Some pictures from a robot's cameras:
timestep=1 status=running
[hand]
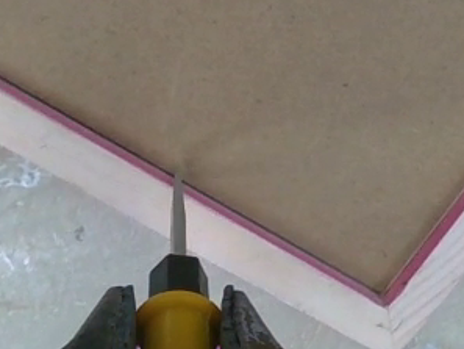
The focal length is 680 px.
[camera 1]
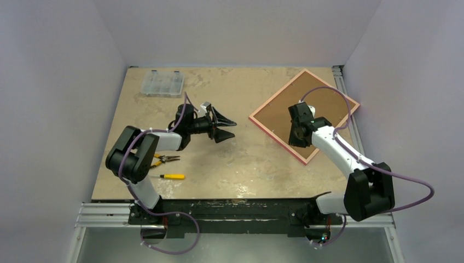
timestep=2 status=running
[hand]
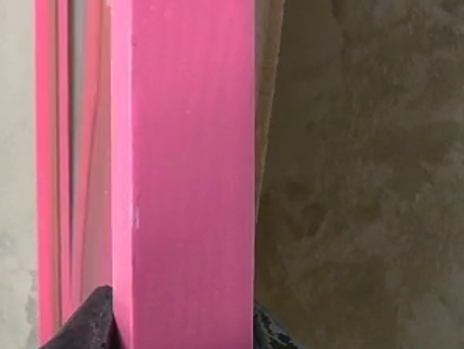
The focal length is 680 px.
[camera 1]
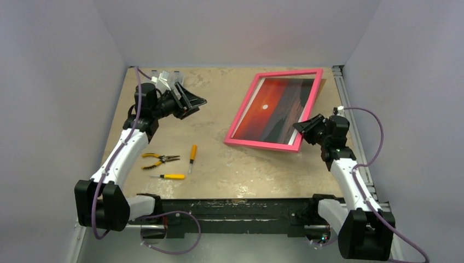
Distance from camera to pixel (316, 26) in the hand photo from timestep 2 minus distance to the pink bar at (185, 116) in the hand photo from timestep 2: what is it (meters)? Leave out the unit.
0.186
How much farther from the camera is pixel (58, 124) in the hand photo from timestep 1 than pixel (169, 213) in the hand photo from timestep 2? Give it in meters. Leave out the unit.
0.084
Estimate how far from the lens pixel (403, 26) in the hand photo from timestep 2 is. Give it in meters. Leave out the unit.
0.256
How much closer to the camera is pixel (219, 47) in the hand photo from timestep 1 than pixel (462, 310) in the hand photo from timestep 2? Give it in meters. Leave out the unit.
0.057
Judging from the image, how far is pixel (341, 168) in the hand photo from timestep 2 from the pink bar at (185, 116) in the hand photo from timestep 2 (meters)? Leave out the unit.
0.187
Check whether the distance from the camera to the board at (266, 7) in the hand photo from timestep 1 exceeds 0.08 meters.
yes
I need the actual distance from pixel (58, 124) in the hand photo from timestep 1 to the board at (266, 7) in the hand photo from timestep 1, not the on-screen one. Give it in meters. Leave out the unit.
0.064
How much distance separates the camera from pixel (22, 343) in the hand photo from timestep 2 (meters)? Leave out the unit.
0.465
